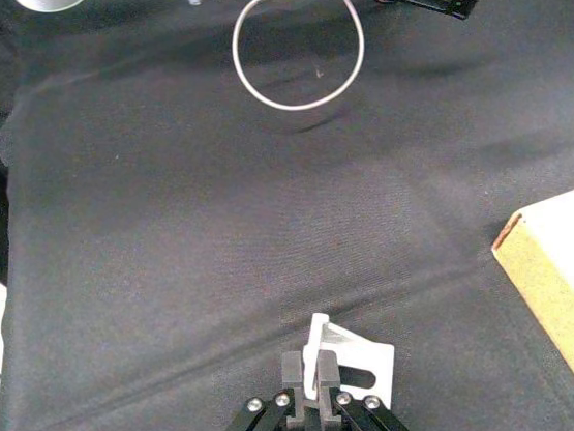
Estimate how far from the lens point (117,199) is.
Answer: 26.9 cm.
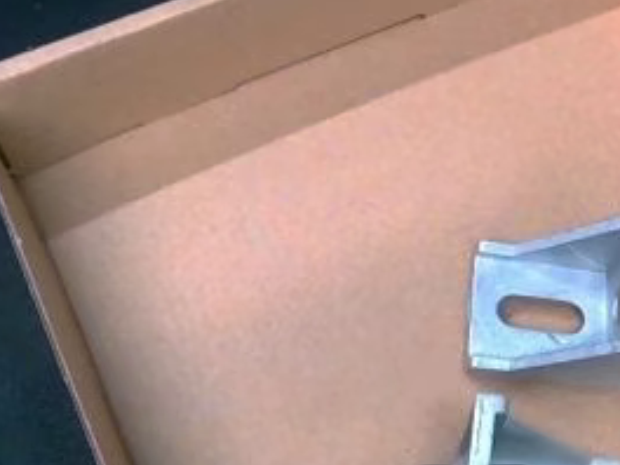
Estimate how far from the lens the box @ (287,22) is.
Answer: 26.1 cm.
